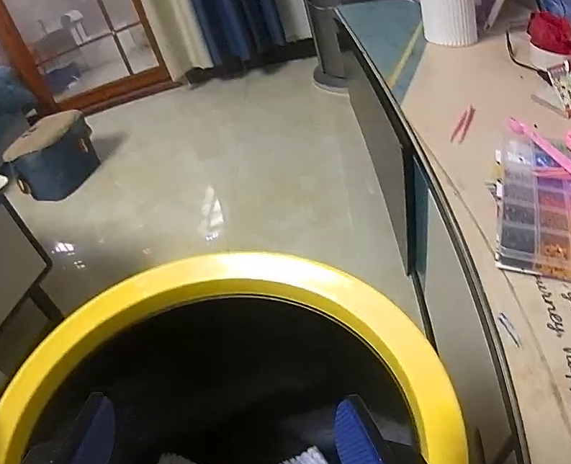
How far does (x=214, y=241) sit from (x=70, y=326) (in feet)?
2.81

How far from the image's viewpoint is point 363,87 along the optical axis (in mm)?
830

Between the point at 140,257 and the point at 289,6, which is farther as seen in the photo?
the point at 289,6

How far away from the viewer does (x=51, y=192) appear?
146.6 centimetres

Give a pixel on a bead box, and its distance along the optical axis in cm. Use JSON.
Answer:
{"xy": [567, 210], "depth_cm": 33.1}

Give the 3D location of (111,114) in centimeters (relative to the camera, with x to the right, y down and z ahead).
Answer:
(-83.8, -60.6, 202.1)

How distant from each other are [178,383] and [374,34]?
2.421ft

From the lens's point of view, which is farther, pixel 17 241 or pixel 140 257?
pixel 140 257

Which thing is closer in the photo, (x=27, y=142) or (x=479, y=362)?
(x=479, y=362)

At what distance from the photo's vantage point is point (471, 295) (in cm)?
35.7

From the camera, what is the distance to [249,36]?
69.09 inches

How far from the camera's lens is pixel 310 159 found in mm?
1308

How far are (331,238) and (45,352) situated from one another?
32.84 inches

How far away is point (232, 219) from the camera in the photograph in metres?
1.17

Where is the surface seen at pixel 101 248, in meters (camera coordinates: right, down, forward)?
(-0.530, 0.038, 1.205)

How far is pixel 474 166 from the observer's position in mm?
436

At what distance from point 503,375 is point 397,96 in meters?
0.42

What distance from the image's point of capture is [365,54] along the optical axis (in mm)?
724
